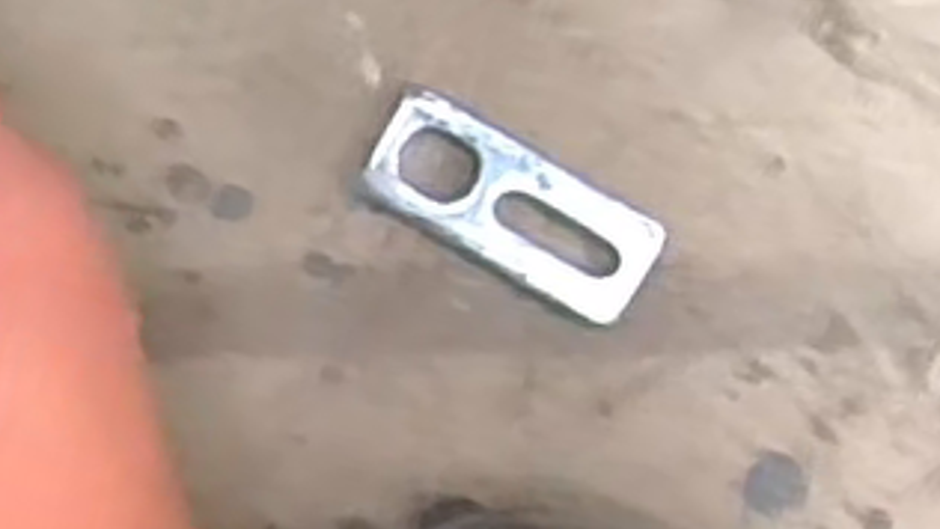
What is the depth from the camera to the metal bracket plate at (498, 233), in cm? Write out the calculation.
Opposite edges: (379, 130), (646, 283)
True span parallel to the image plane ≈ 6.1 cm
Span in pixels = √((646 - 379)² + (283 - 130)²) = 308 px
Focal length ≈ 1830 px
Distance from the camera = focal length × true span / span in pixels = 1830 × 6.1 / 308 = 36.2 cm
